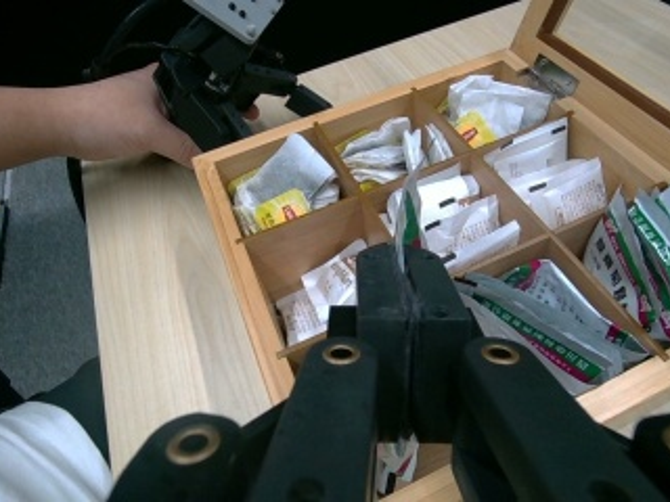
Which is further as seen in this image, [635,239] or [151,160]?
[151,160]

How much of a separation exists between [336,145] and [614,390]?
0.211m

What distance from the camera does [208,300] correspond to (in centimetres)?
30.8

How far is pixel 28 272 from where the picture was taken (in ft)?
3.806

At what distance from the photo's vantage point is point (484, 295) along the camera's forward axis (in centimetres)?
19.6

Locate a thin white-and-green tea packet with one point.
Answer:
(400, 214)

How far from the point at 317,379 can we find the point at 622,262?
189mm

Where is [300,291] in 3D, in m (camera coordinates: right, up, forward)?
(-0.021, -0.026, 0.287)

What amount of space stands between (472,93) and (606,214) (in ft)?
0.392

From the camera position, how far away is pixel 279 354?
19.7cm

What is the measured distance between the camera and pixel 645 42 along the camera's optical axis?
422 mm

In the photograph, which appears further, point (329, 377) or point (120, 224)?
point (120, 224)

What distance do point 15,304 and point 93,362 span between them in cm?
90.1

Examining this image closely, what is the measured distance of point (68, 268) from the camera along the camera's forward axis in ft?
3.796

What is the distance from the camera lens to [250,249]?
0.801ft

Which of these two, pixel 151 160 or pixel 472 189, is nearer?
pixel 472 189

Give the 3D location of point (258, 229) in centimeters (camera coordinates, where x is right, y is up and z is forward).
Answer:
(-4.3, 1.3, 26.3)

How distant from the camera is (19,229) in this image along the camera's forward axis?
125.8 cm
